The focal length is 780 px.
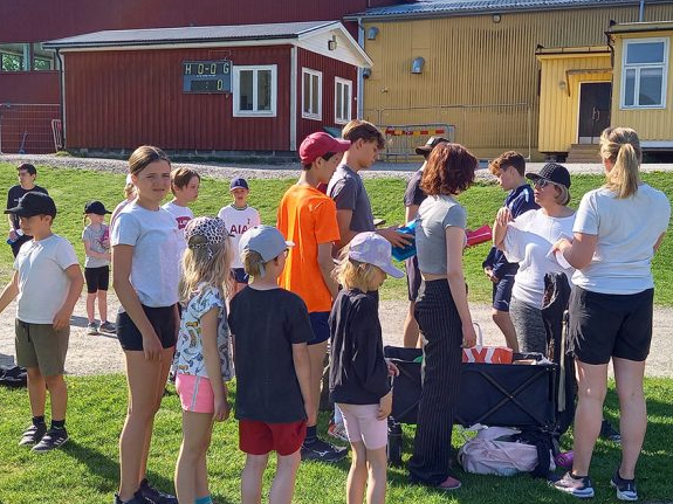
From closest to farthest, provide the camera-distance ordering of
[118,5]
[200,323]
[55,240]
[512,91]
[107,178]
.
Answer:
[200,323] < [55,240] < [107,178] < [512,91] < [118,5]

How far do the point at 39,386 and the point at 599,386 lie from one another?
3828 millimetres

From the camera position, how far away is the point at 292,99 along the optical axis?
23966mm

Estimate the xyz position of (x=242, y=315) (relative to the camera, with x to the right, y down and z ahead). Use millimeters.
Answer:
(-458, 311, 3872)

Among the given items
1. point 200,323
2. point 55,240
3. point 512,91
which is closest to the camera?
point 200,323

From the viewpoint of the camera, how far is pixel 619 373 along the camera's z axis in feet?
15.3

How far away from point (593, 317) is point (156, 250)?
2561 mm

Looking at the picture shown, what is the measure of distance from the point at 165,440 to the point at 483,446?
7.50 ft

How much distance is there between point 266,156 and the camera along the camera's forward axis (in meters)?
24.6

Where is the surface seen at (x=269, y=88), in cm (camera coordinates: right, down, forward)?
(-203, -501, 2417)

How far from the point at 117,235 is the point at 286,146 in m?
20.1

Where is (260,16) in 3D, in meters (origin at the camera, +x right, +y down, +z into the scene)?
(-3.07, -9.56, 32.17)

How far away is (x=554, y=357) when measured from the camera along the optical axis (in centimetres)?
574

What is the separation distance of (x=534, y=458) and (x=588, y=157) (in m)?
20.9

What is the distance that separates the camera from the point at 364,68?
3007cm

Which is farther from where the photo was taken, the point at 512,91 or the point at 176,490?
the point at 512,91

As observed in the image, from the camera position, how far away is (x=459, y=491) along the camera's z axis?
482 cm

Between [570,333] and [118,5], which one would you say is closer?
[570,333]

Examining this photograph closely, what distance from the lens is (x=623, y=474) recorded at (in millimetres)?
4725

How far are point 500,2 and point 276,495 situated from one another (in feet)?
91.9

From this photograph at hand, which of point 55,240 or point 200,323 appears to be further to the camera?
point 55,240

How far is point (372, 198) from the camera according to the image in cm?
1791

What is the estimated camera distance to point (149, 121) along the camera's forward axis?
25785 millimetres
